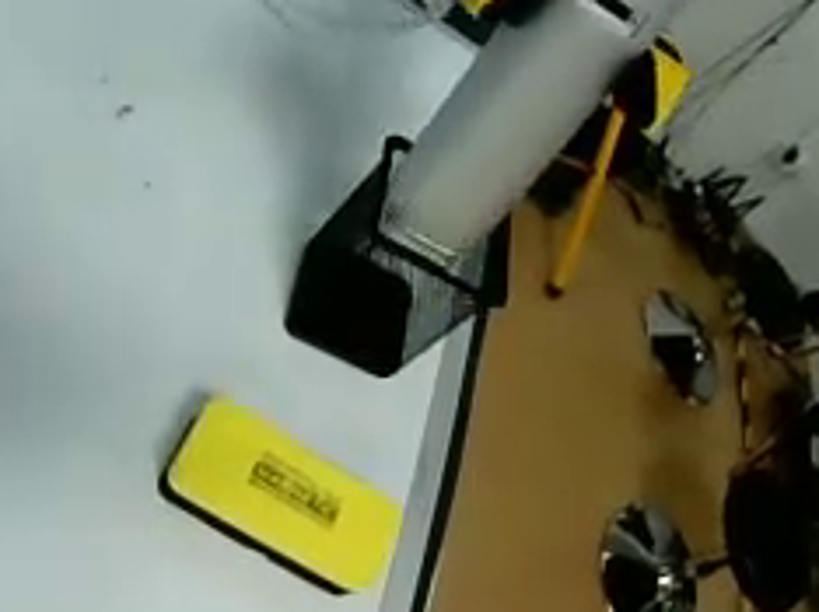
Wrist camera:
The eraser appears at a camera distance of 13.3 inches.
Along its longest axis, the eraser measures 4.6 inches.
